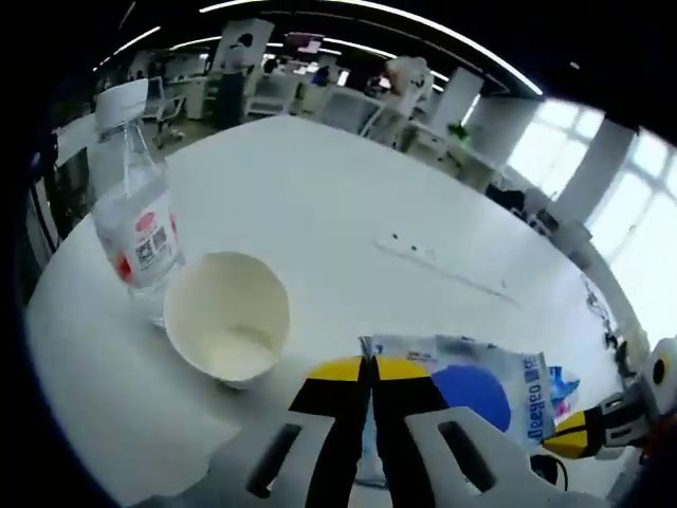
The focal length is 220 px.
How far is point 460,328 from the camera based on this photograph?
24.4 centimetres

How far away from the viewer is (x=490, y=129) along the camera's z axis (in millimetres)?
3816

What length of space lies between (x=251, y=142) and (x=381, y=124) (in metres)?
2.094

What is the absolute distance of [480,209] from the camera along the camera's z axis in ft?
2.085

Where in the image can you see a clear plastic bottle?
[135, 218]

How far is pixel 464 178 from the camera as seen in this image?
10.110 ft

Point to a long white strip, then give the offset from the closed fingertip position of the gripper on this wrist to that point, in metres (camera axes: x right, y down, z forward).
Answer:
[439, 264], offset (0.118, -0.046, 0.198)

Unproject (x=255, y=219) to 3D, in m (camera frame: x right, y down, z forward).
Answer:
(-0.133, -0.051, 0.254)

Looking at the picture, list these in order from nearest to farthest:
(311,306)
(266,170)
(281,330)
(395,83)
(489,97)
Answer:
(281,330), (311,306), (266,170), (395,83), (489,97)

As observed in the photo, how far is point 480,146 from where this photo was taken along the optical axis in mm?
4110

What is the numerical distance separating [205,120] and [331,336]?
388.0 centimetres

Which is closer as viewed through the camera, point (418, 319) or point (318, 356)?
point (318, 356)

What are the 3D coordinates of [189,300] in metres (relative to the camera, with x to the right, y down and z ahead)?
(-0.094, 0.021, 0.095)

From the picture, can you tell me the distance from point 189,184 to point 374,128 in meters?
2.307

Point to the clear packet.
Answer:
[465,387]

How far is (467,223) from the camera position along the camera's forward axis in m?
0.487

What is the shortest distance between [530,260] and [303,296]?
2.034ft

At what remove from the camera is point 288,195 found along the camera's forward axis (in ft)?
1.031

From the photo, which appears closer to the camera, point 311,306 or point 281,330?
point 281,330

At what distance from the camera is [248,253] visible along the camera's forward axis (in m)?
0.215
